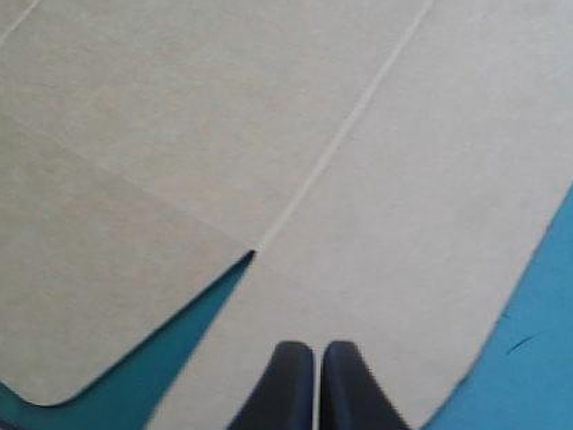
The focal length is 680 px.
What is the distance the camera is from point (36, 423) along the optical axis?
0.895 feet

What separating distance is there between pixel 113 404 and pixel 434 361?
0.126 metres

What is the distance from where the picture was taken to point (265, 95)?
1.043ft

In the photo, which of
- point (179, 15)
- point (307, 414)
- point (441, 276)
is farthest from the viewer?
point (179, 15)

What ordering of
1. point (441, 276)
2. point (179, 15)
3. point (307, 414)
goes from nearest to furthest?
point (307, 414)
point (441, 276)
point (179, 15)

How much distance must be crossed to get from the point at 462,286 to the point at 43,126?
0.202 metres

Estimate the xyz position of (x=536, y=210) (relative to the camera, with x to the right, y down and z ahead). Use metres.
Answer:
(0.103, -0.002, 0.280)

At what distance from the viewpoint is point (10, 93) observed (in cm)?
33.2

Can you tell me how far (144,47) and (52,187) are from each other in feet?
0.270

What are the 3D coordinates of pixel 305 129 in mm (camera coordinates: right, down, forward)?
(9, -38, 308)

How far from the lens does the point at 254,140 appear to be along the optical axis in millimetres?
309

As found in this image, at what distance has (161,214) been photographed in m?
0.299

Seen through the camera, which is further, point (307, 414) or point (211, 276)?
point (211, 276)

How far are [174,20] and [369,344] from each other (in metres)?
0.187

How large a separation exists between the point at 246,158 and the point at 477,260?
0.357 ft

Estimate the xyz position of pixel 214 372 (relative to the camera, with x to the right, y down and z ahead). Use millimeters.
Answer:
(-28, 61, 269)

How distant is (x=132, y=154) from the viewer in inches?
12.30

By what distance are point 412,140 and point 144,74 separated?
13.1cm

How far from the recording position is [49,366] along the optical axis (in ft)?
0.910

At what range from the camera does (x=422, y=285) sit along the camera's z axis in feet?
0.894

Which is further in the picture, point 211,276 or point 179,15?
point 179,15

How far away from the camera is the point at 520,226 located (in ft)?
0.910

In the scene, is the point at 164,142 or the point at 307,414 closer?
the point at 307,414
